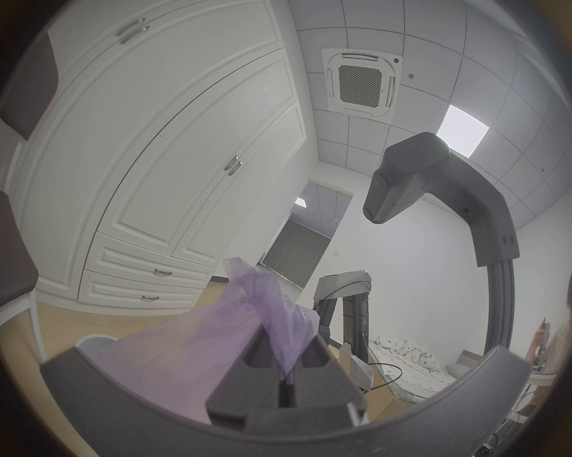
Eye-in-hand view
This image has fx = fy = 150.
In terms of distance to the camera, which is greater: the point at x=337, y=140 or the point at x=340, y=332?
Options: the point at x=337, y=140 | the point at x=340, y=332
the point at x=337, y=140

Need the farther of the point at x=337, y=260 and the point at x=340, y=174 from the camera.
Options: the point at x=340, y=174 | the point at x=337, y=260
the point at x=340, y=174

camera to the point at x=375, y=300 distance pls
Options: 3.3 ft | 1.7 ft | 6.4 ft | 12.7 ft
6.4 ft

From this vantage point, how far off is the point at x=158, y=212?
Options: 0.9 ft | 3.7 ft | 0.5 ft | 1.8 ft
1.8 ft

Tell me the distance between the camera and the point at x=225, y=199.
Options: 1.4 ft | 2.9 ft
2.9 ft

